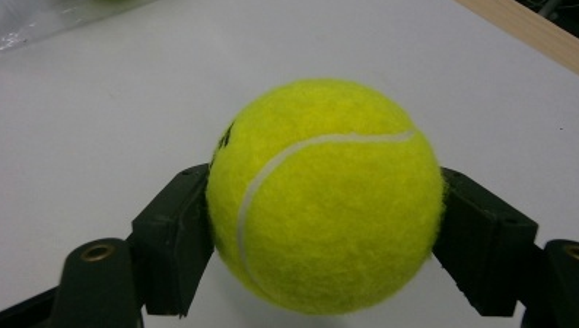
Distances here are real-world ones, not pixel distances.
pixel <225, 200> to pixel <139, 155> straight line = 0.143 m.
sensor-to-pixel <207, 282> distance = 0.163 m.
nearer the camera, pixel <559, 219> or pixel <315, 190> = Pixel <315, 190>.
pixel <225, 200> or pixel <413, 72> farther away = Pixel <413, 72>.
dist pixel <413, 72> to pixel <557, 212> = 0.136 m.
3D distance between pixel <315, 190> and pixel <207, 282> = 0.120 m.
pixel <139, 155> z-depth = 0.194 m.
